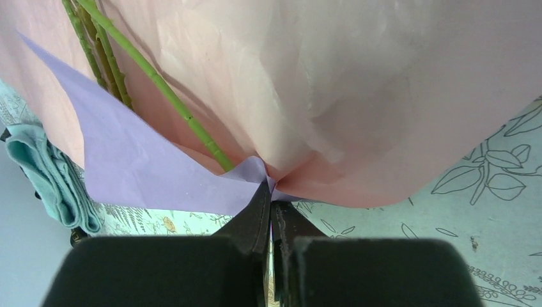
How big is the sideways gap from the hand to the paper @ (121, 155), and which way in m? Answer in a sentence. That's 0.120 m left.
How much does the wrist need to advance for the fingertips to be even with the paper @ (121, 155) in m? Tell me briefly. The paper @ (121, 155): 0.059 m.
